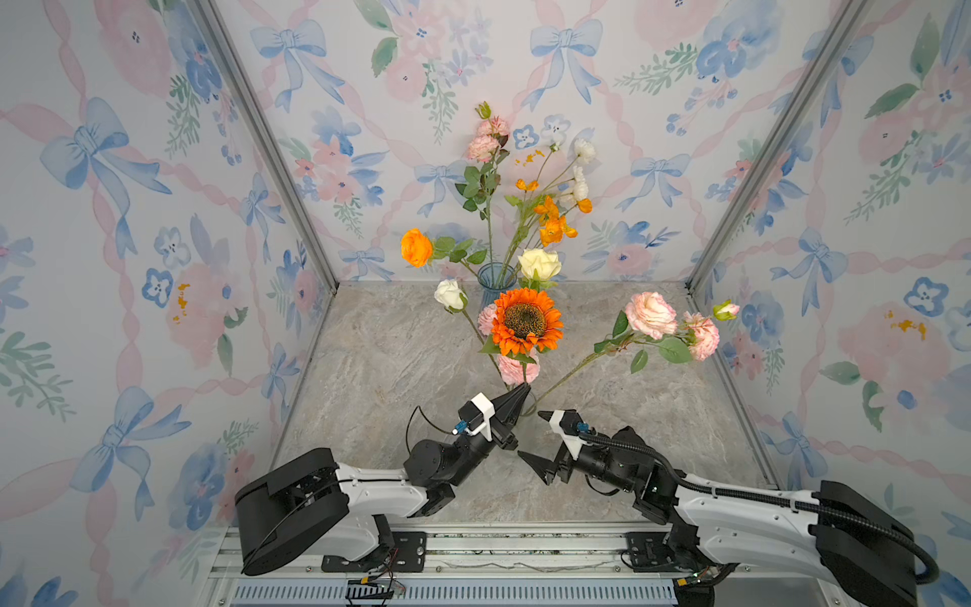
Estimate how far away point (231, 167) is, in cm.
79.5
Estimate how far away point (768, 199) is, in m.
0.945
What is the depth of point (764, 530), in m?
0.501
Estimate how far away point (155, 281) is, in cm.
59.2
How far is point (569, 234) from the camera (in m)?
0.825
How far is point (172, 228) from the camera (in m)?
0.625
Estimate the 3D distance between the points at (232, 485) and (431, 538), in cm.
43.3
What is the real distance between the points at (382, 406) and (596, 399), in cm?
55.0
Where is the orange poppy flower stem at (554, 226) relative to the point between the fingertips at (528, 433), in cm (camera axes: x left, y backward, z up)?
-6.5, -8.8, 43.0
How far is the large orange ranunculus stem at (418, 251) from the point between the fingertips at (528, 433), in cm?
41.4
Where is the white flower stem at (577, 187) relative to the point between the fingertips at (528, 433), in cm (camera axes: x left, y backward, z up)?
-12.3, -11.8, 52.8
